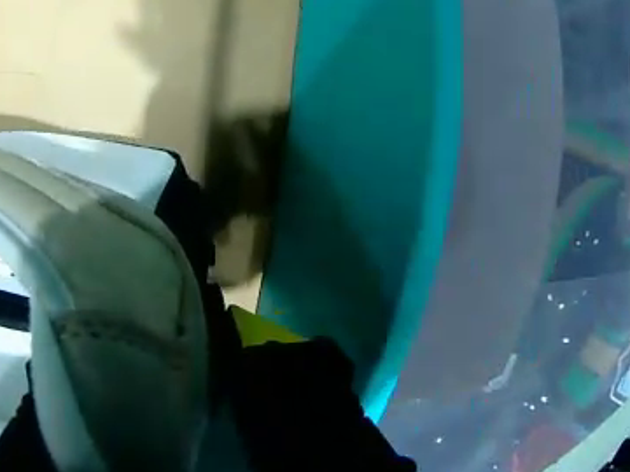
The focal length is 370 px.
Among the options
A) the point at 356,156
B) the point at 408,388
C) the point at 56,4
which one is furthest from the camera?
the point at 408,388

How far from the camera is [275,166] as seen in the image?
20.6cm

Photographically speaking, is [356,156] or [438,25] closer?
[438,25]

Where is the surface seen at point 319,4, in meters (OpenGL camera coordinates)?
(0.009, 0.112, -0.158)

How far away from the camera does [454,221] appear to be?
264 millimetres

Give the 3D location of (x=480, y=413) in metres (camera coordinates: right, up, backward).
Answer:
(0.194, -0.196, -0.345)

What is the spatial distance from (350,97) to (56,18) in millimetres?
172

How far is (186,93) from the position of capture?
0.180 m

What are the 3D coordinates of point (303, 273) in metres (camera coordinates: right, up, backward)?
(-0.005, -0.016, -0.159)

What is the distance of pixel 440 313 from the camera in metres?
0.280

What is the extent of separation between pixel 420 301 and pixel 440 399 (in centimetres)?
27.5

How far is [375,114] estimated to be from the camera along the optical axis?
0.110 metres

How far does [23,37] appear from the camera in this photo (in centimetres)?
13.9

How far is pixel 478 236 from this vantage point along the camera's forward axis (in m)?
0.277

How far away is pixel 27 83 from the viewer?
147 mm

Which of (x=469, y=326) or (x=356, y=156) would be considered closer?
(x=356, y=156)

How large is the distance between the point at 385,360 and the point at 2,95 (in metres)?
0.228

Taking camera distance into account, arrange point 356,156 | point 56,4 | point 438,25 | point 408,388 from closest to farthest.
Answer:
1. point 438,25
2. point 356,156
3. point 56,4
4. point 408,388

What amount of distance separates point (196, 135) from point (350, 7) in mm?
108

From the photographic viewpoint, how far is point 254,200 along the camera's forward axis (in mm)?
207

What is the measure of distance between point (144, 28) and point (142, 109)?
47mm

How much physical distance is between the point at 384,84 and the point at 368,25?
1.07 inches
